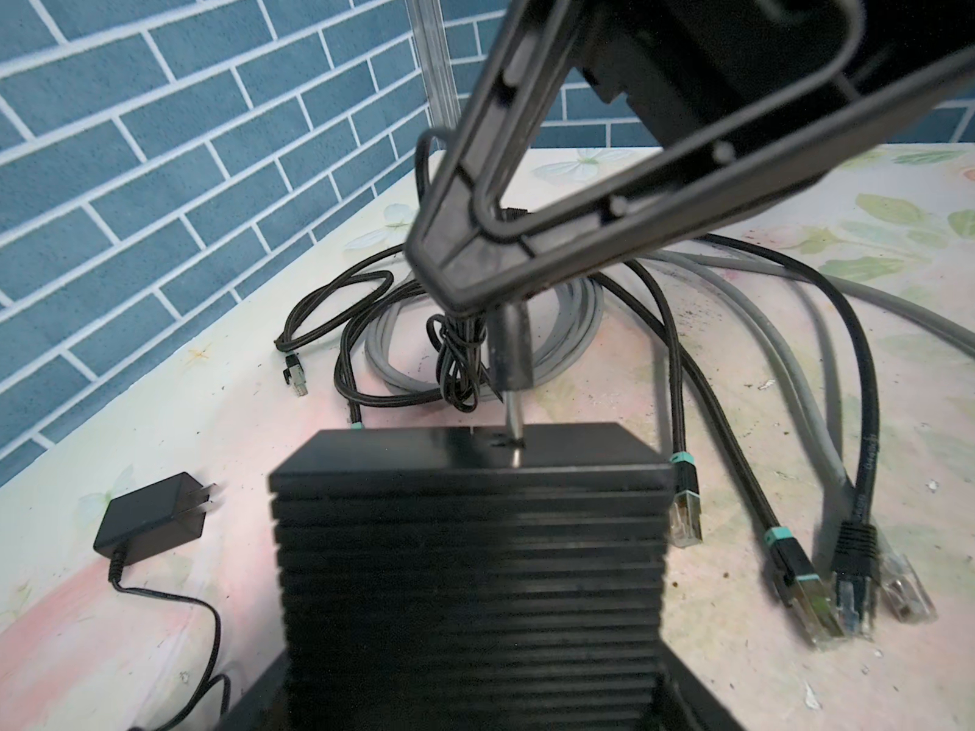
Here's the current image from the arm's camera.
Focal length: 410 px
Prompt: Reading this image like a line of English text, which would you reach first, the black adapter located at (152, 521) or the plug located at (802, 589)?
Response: The black adapter.

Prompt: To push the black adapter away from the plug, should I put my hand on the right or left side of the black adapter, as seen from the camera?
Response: Right.

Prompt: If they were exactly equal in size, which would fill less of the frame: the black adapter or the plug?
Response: The black adapter.

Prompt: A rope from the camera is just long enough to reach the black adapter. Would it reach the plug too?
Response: Yes.

